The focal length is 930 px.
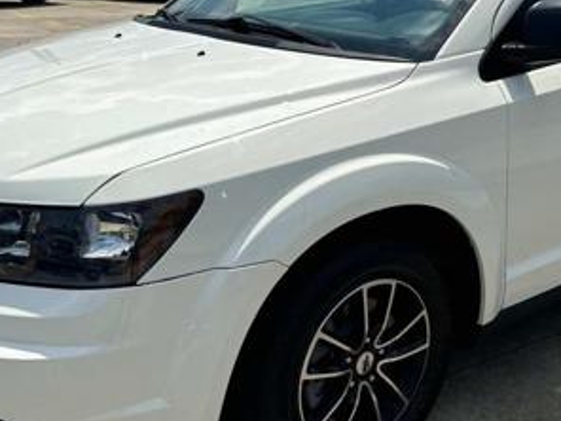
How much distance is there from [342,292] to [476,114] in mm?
705

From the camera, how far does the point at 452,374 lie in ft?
11.5

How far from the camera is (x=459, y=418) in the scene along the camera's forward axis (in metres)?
3.20

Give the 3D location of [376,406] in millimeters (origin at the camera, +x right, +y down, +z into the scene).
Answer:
(293, 593, 2848)

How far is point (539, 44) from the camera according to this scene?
2770mm

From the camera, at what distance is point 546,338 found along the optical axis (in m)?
3.77

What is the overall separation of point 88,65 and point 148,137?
0.84m

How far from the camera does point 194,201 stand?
2.29m

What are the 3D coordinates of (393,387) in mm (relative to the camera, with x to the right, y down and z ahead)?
(348, 543, 2875)

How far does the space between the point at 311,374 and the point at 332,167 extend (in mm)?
596

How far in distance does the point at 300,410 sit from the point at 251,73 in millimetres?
993

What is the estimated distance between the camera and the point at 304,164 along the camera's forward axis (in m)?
2.45

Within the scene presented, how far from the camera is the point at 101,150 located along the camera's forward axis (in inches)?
93.2

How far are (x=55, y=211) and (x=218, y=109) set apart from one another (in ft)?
1.73

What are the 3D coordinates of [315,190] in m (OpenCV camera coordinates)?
(0.09, -0.05, 2.44)

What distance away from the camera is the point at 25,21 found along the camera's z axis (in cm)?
1594

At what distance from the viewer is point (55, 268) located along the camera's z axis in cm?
226

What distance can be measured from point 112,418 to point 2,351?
0.99 feet

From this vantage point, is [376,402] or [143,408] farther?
[376,402]
